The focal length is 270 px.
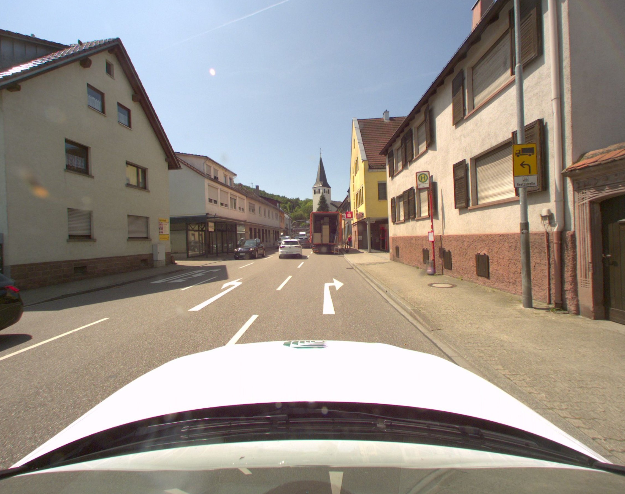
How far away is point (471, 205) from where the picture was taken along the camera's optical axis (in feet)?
25.9

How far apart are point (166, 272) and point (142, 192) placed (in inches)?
203

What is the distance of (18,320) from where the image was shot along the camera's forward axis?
4.35 metres

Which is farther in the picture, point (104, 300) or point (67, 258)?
point (67, 258)

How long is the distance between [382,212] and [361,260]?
775cm

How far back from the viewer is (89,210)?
11735 mm

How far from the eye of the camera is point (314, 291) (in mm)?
7889

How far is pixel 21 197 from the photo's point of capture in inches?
359

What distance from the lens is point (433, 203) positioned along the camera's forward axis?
1001 centimetres

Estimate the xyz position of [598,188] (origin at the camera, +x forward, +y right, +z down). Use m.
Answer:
(4.45, 4.55, -0.92)

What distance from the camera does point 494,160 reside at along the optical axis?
709 cm

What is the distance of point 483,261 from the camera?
7.32 meters

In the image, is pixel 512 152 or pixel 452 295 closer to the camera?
pixel 512 152

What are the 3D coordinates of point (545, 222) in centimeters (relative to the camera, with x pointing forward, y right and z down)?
(545, 457, -48)

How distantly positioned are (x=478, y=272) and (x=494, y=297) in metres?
1.54

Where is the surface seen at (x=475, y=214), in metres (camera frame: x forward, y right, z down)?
(7.72, 4.57, -0.92)

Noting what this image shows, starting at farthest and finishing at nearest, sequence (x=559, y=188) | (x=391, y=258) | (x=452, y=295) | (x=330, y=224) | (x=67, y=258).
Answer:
(x=330, y=224)
(x=391, y=258)
(x=67, y=258)
(x=452, y=295)
(x=559, y=188)

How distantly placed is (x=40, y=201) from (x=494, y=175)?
15.4 metres

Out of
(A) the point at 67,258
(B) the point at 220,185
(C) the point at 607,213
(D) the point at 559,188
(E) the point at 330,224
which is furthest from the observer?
(E) the point at 330,224

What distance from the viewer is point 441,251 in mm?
9702

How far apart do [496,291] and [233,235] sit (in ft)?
89.4

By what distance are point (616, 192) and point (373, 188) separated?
19.8 m

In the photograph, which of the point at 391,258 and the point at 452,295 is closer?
the point at 452,295
